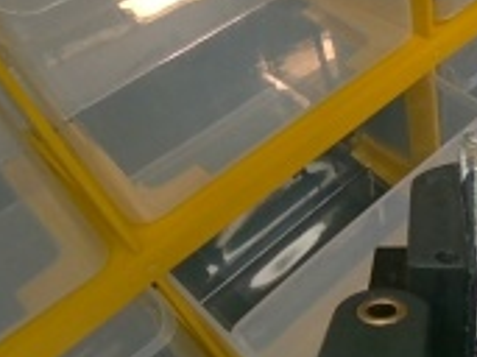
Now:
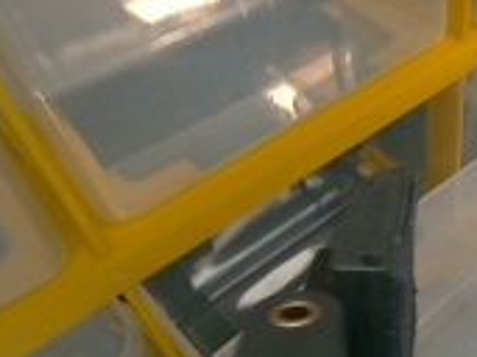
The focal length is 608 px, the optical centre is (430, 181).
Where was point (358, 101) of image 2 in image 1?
[342, 96]
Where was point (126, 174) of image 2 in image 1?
[147, 178]
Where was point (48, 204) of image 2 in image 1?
[85, 210]
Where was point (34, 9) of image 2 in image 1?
[62, 48]
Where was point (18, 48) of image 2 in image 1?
[52, 82]
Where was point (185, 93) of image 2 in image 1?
[191, 104]
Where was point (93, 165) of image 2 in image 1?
[119, 174]
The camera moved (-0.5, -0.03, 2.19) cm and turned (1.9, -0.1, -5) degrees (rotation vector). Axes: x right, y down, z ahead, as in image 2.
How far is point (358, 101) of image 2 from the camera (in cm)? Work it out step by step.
Same point in image 1: (342, 96)
Lens distortion: small
With the camera's turn undone = (342, 96) rotated by (-1.9, 0.1, 5) degrees = (350, 109)
Parallax in x = 350 - 358 = -8 px, too small to triangulate
Depth by eye: about 17.9 cm
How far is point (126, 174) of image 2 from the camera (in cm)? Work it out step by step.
Same point in image 1: (147, 178)
Lens distortion: small
With the camera's turn undone = (147, 178) rotated by (-1.9, 0.1, 5) degrees = (149, 174)
Parallax in x = 149 - 126 = 23 px
Pixels from centre = 149 - 430 = -281 px
Depth = (focal length * move right - pixels from centre * move ahead) / parallax = (608 * (-0.5) - (-281) * 2.19) / 23 = (-304 - (-615.39)) / 23 = 311.39 / 23 = 13.5 cm
